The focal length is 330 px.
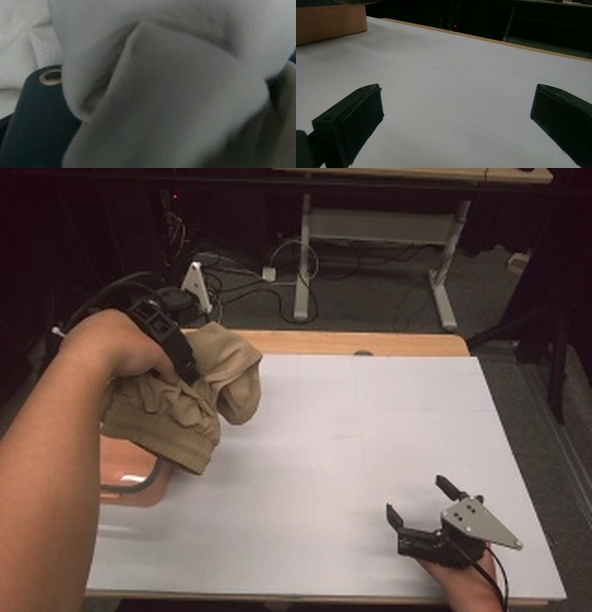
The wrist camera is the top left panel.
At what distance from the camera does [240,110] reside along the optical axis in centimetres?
6.7

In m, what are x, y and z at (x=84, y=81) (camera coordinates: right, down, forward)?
(-0.014, -0.001, 0.075)

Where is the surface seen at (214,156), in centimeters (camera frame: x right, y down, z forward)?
(1.3, 1.3, 6.4)

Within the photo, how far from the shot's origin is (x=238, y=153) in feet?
0.217

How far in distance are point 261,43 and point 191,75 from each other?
0.020m

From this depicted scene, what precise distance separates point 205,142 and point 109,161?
0.018m

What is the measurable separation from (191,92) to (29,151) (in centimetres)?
3.3

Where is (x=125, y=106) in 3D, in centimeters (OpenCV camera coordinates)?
(-0.4, 0.4, 6.5)

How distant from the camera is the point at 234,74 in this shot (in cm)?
6.8

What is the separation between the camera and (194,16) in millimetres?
71

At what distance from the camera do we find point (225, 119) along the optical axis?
0.214ft

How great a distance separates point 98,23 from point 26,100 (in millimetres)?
25

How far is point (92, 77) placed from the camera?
7.5cm

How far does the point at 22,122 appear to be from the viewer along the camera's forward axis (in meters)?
0.072

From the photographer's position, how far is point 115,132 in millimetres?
64

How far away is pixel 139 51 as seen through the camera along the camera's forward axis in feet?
0.220

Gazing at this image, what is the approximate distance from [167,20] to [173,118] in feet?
0.071
